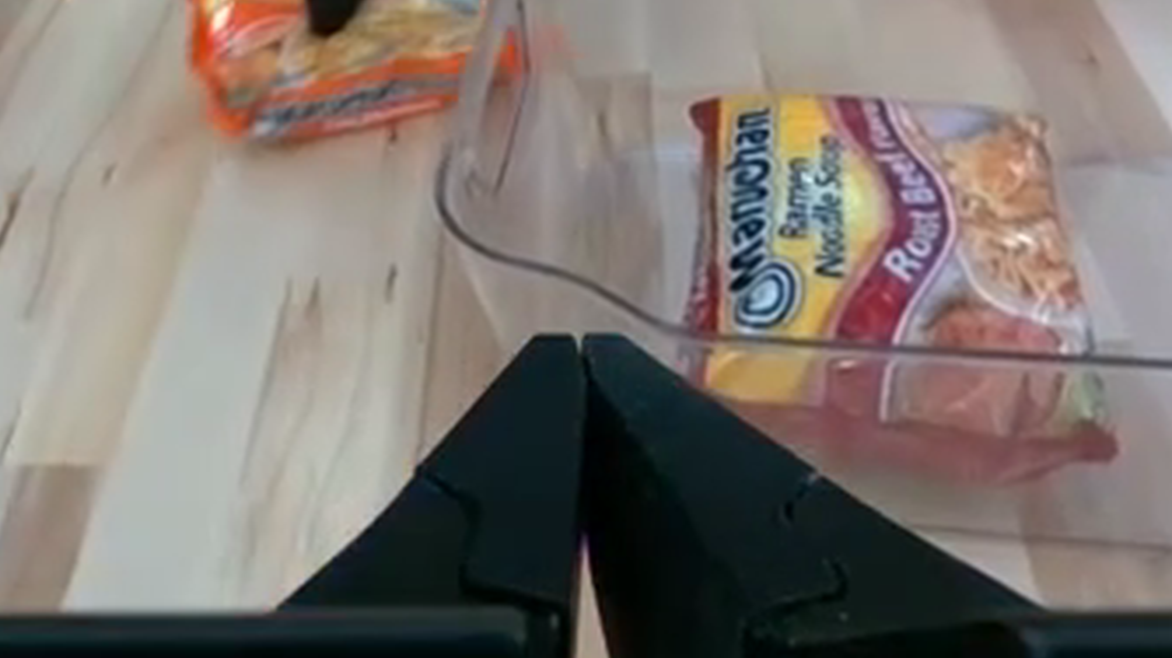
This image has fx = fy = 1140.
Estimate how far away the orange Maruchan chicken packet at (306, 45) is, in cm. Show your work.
Actual size ~ 12.4 cm
Edge pixels: (190, 60), (482, 24)
Size in the image = sqrt((482 - 190)**2 + (60 - 24)**2) = 294 px
Distance = focal length * actual size / size in the image = 1140 * 12.4 / 294 = 48.1 cm
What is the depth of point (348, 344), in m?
0.39
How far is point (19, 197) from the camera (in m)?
0.48
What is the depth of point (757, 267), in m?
0.33
